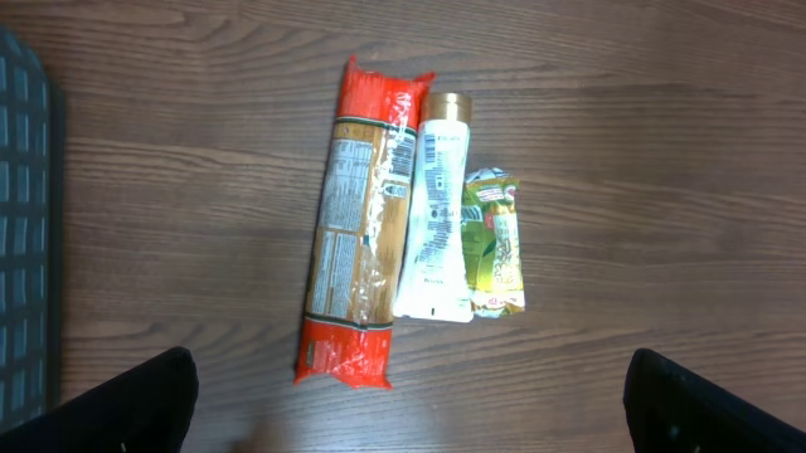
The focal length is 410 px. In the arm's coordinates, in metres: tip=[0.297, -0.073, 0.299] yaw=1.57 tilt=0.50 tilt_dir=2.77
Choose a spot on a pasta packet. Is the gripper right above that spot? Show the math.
Pasta packet: pixel (359, 240)
Where the gripper would land: (341, 268)
Gap right in the image ~ 0.016 m
Gap up in the image ~ 0.025 m
Image right, in the arm's axes = (cos(yaw), sin(yaw)) = (cos(1.57), sin(1.57)) = (0.001, 1.000)
Image up, in the arm's axes = (-sin(yaw), cos(yaw)) = (-1.000, 0.001)
Move = gap right * image right + gap up * image up = 0.016 * (0.001, 1.000) + 0.025 * (-1.000, 0.001) = (-0.025, 0.016) m
New position = tip + move = (0.297, -0.073) + (-0.025, 0.016) = (0.272, -0.057) m
Distance to move = sqrt((-0.025)**2 + 0.016**2) = 0.030 m
Lined up (within 0.02 m)? 0.030 >= 0.02, so no
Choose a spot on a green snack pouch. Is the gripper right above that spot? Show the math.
Green snack pouch: pixel (491, 246)
Where the gripper would land: (341, 268)
Gap right in the image ~ 0.135 m
Gap up in the image ~ 0.021 m
Image right, in the arm's axes = (cos(yaw), sin(yaw)) = (cos(1.57), sin(1.57)) = (0.001, 1.000)
Image up, in the arm's axes = (-sin(yaw), cos(yaw)) = (-1.000, 0.001)
Move = gap right * image right + gap up * image up = 0.135 * (0.001, 1.000) + 0.021 * (-1.000, 0.001) = (-0.021, 0.135) m
New position = tip + move = (0.297, -0.073) + (-0.021, 0.135) = (0.276, 0.062) m
Distance to move = sqrt((-0.021)**2 + 0.135**2) = 0.137 m
Lined up (within 0.02 m)? 0.137 >= 0.02, so no
